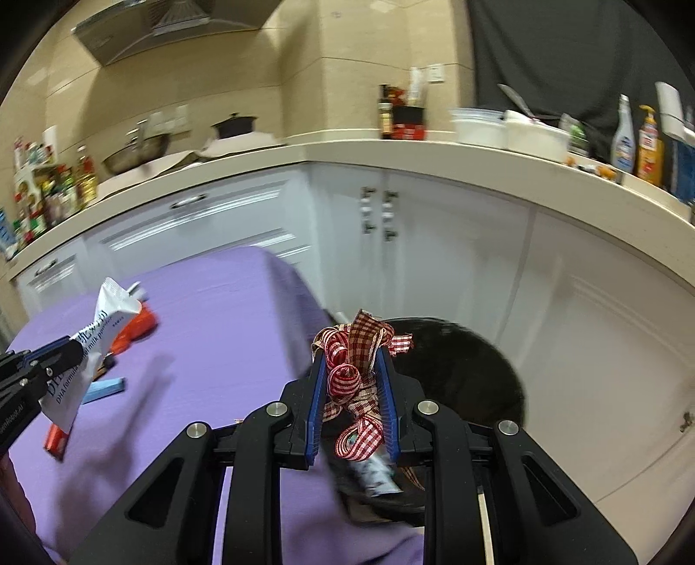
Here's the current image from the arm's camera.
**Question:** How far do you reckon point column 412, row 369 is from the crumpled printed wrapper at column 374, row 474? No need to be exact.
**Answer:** about 18 centimetres

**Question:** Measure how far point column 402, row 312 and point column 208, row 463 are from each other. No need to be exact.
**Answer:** about 66 centimetres

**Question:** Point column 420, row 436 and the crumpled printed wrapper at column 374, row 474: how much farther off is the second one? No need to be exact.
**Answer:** about 24 centimetres

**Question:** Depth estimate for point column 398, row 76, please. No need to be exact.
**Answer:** about 89 centimetres

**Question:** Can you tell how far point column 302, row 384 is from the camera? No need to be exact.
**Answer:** about 9 centimetres

